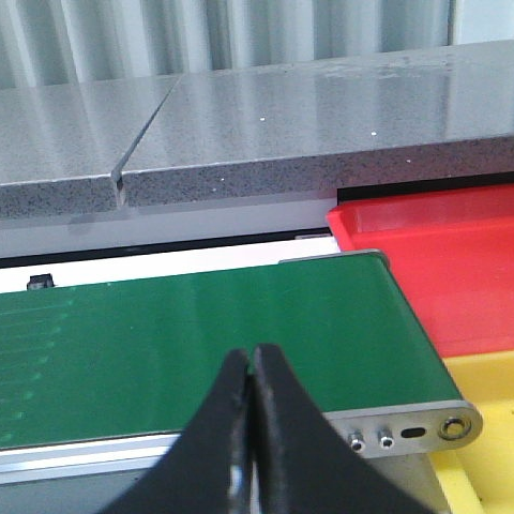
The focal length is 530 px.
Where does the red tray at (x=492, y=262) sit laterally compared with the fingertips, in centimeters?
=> 21.8 cm to the right
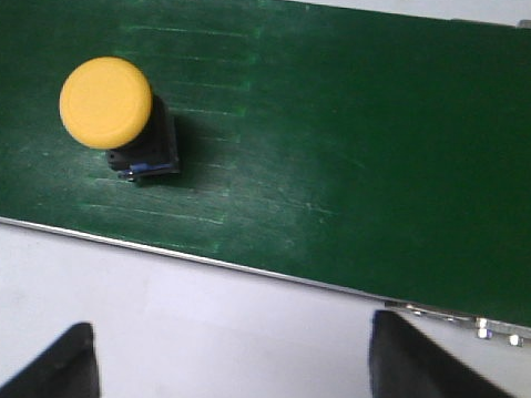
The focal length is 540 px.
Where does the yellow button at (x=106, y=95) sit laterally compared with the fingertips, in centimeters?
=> 5.3 cm to the left
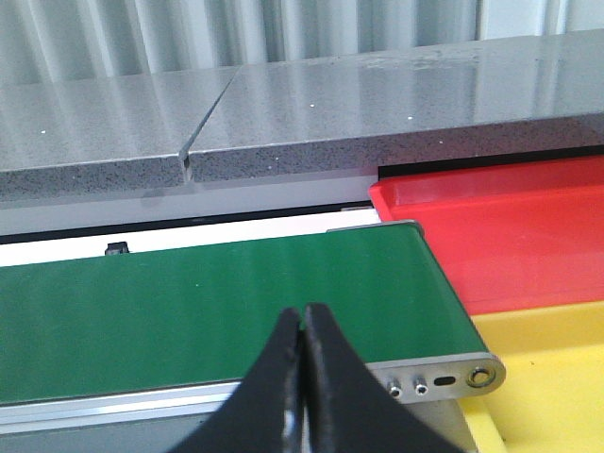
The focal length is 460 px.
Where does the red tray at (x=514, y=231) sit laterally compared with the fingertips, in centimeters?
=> 21.9 cm to the right
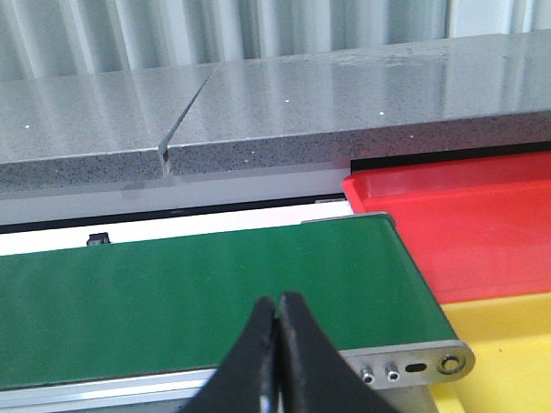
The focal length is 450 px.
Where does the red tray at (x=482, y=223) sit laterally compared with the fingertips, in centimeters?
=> 21.8 cm to the right
